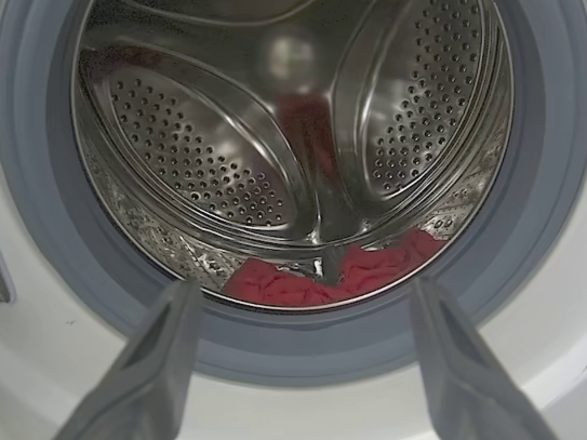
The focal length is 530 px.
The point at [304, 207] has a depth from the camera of 0.763 meters.
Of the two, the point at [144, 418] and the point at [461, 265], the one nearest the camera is the point at [144, 418].
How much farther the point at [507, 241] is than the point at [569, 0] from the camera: 0.064 meters.
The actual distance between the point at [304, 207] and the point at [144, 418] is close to 0.684 meters.
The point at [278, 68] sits 0.672 meters from the camera.
